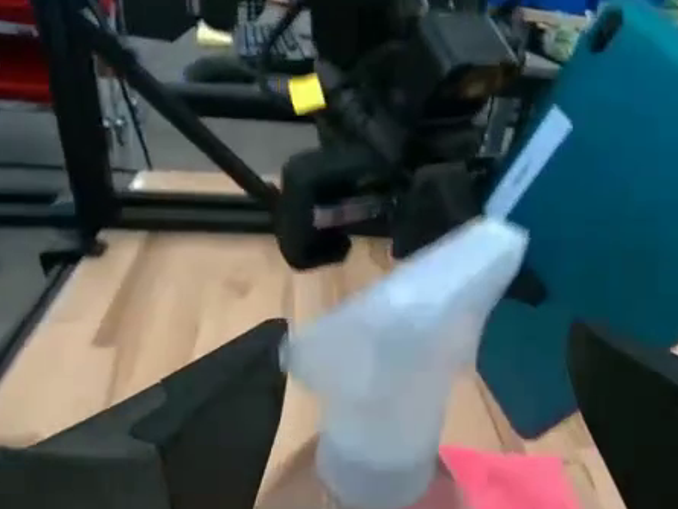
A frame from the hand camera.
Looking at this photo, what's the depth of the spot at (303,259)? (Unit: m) Roughly 0.248 m.
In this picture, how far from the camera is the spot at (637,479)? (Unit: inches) Roughly 3.1 in.
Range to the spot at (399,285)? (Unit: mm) Roughly 120 mm.
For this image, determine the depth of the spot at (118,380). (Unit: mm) Roughly 418 mm.
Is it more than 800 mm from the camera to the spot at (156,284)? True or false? False.
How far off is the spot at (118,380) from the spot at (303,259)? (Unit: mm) Roughly 254 mm.
